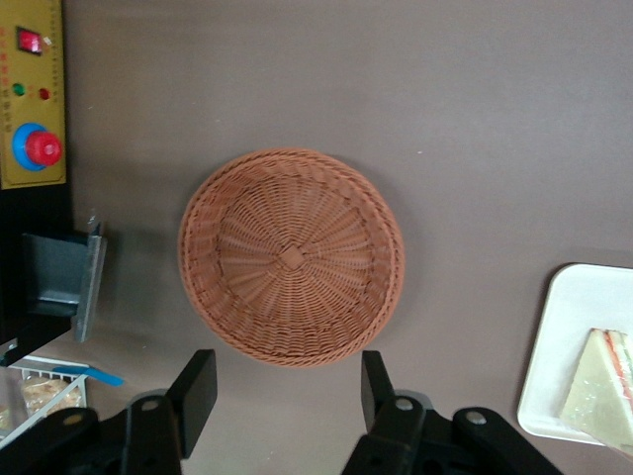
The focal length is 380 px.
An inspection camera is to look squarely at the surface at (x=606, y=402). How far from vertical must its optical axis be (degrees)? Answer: 89°
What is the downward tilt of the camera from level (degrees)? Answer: 73°
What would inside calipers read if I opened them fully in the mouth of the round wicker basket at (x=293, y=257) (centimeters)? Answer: 27.4 centimeters
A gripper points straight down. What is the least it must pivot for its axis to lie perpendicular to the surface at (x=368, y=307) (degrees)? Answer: 55°
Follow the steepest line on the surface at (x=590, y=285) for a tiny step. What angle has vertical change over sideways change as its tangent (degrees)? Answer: 1°
